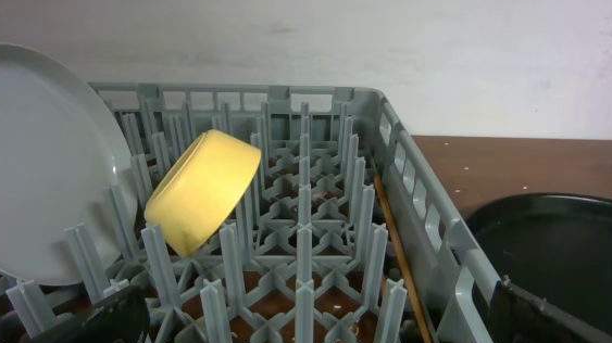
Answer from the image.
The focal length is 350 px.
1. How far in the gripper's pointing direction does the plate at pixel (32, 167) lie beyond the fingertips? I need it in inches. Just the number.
7.7
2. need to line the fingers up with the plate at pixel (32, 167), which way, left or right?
left
